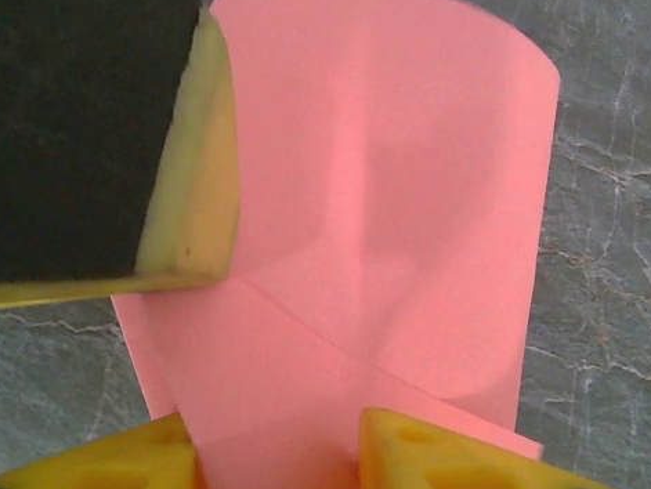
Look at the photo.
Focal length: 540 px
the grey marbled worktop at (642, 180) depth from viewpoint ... 6 inches.
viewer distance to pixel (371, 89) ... 6 inches.
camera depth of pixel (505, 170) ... 6 inches.
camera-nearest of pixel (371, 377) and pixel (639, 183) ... Pixel (371, 377).
